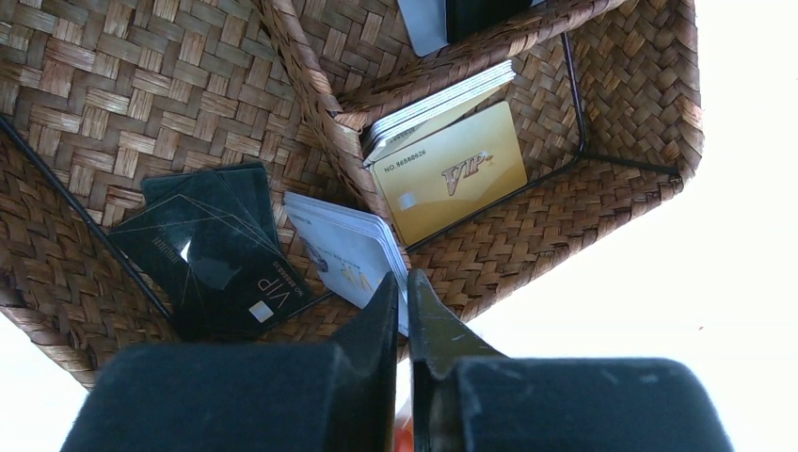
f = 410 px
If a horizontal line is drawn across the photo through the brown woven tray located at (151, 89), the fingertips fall below it.
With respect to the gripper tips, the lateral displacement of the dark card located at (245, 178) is 3.1 inches to the left.
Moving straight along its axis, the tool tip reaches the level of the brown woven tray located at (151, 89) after 3.0 inches.
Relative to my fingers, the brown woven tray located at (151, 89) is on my left.
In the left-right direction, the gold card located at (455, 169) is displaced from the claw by 1.1 inches to the right.
